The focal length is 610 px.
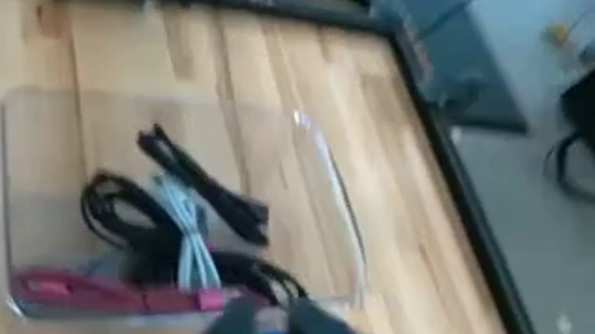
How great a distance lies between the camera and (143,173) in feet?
1.615

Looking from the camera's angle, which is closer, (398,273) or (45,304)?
(45,304)

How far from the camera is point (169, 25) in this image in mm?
605

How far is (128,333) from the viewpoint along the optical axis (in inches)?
16.20

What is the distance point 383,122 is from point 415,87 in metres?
0.070

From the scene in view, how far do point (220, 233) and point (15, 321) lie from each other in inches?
6.89

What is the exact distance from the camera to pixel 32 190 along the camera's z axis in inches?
17.13

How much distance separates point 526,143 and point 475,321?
1.977 metres

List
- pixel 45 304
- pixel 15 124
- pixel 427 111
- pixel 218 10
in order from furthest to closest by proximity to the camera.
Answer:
pixel 427 111
pixel 218 10
pixel 15 124
pixel 45 304

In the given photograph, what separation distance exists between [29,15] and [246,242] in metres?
0.279

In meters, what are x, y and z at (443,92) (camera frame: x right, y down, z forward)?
(0.163, -0.083, 0.730)

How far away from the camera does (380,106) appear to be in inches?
27.50

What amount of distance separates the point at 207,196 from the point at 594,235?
2.168 metres

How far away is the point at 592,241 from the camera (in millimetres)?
2266

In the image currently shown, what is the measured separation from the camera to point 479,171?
2178 mm

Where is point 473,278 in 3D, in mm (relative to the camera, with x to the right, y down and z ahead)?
(171, 111, 618)

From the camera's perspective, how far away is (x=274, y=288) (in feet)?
1.460

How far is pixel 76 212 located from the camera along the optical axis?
0.442m

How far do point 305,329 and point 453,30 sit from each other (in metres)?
2.683

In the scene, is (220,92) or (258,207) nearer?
(258,207)

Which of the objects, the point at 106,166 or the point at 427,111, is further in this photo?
the point at 427,111

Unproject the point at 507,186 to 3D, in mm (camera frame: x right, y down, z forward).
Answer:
(716, 74, 2212)

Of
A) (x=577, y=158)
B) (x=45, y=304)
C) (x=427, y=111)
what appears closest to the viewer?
(x=45, y=304)
